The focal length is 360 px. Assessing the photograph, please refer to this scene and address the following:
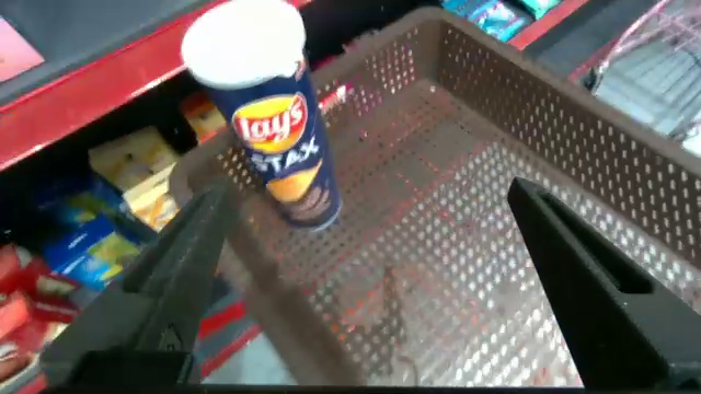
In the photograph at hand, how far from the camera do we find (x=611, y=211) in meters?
0.354

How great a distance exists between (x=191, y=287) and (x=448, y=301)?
291 mm

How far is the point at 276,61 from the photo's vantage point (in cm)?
19.1

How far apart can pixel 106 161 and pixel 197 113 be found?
172 millimetres

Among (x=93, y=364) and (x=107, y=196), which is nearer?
(x=93, y=364)

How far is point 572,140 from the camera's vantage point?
351 millimetres

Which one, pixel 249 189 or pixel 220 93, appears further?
pixel 249 189

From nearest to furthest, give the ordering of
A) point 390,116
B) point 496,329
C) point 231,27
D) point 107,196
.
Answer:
point 231,27
point 496,329
point 390,116
point 107,196

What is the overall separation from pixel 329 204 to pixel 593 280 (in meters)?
0.280

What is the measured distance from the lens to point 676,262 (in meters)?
0.325

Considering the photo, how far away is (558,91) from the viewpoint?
1.116ft

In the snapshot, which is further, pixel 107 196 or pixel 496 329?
pixel 107 196

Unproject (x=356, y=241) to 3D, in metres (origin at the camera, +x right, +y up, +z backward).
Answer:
(0.009, -0.047, -0.370)

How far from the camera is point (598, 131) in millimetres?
327

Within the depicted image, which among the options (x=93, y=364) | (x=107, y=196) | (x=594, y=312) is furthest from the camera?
(x=107, y=196)

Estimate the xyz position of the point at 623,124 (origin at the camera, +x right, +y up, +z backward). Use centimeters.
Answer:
(24.4, 6.4, -31.1)

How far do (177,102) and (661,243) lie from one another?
0.746 meters

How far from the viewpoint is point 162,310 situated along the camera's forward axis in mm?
72

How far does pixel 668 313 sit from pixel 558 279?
2.5 cm

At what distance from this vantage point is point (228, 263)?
0.958 feet

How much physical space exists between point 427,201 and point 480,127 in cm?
11.9

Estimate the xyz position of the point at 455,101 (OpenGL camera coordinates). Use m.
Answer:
(0.134, 0.118, -0.443)

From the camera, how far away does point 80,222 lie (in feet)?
2.104
